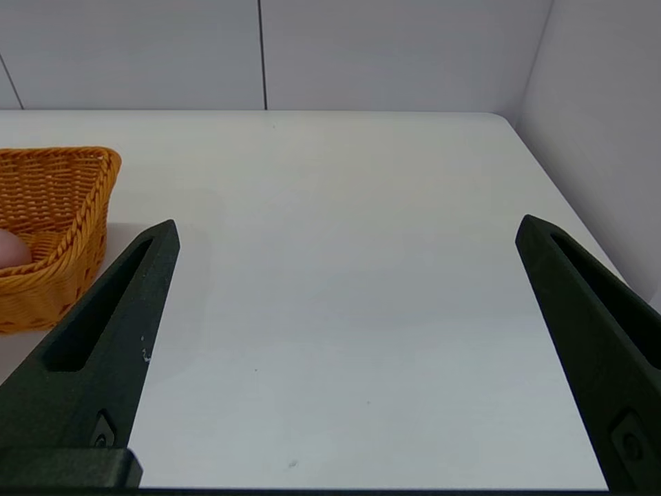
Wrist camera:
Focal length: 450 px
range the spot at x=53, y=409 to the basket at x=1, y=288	25 cm
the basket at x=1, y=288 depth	26 cm
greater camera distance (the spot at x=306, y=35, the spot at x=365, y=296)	the spot at x=306, y=35
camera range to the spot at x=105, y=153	37 cm
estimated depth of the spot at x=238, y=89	65 cm
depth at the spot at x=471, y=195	48 cm
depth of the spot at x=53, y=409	7 cm
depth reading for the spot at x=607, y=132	47 cm
